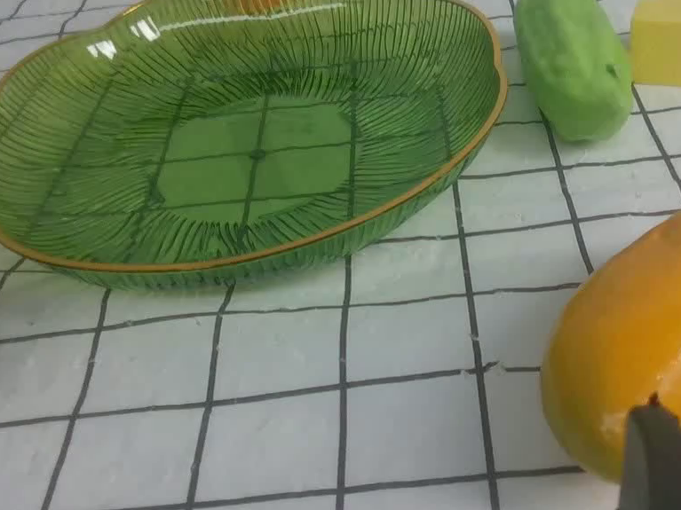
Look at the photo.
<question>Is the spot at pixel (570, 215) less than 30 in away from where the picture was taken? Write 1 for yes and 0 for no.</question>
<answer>1</answer>
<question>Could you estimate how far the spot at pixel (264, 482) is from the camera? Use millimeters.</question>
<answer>262 mm</answer>
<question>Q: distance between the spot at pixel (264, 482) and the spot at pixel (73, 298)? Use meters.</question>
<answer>0.131 m</answer>
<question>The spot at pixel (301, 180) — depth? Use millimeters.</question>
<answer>386 mm</answer>
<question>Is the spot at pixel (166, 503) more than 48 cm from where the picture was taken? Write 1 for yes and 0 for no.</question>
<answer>0</answer>
